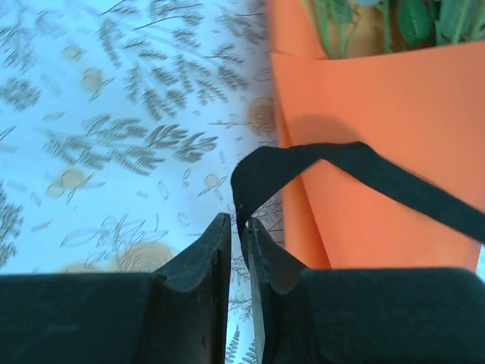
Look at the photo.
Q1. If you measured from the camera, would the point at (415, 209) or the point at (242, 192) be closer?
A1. point at (242, 192)

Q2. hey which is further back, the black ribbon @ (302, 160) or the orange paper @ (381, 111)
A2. orange paper

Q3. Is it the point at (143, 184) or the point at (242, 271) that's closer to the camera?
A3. point at (143, 184)

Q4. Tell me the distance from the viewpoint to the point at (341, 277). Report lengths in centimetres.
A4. 3.4

